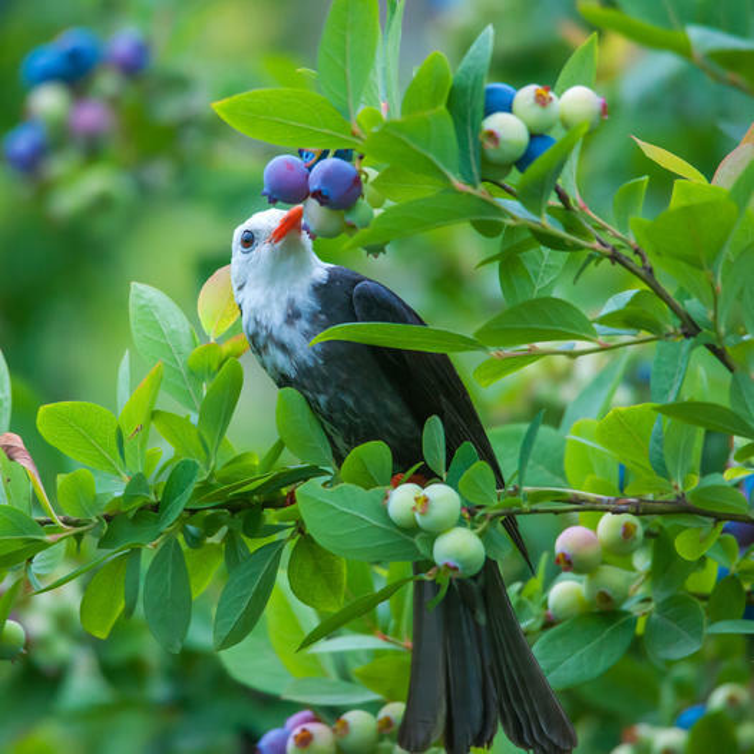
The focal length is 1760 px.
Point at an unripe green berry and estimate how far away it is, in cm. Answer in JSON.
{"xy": [503, 138], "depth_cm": 52.0}
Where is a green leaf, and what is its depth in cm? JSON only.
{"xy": [402, 337], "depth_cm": 54.2}
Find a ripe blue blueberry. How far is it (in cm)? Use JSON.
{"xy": [336, 184], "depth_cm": 53.7}
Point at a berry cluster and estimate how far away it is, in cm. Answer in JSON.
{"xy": [529, 122], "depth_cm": 52.9}
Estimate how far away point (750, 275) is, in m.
0.53
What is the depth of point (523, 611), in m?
0.68
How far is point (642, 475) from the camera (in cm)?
57.9
